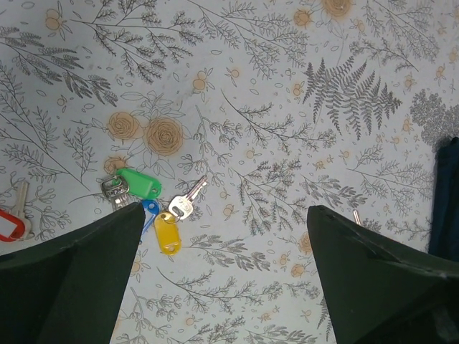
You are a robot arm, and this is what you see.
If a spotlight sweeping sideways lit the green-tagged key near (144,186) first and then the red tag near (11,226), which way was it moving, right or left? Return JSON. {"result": "left"}
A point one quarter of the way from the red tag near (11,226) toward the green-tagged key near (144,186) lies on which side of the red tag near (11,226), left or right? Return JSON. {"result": "right"}
